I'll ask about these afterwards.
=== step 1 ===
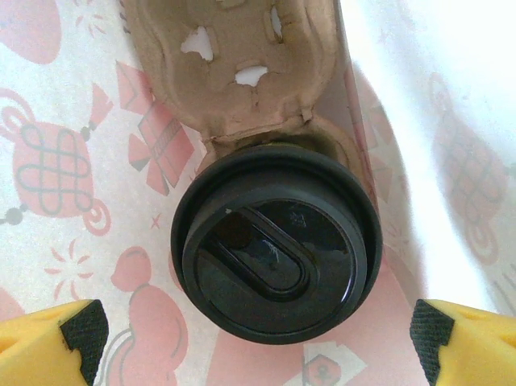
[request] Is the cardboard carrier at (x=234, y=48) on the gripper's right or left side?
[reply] Left.
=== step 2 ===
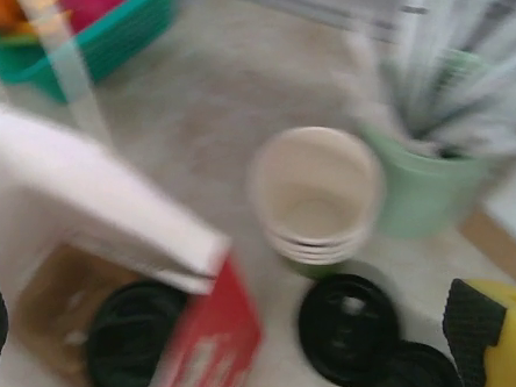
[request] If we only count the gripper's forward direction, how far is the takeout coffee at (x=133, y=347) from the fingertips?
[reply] ~144mm.
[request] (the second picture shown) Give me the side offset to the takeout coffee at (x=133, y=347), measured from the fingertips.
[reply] Left: 62mm.
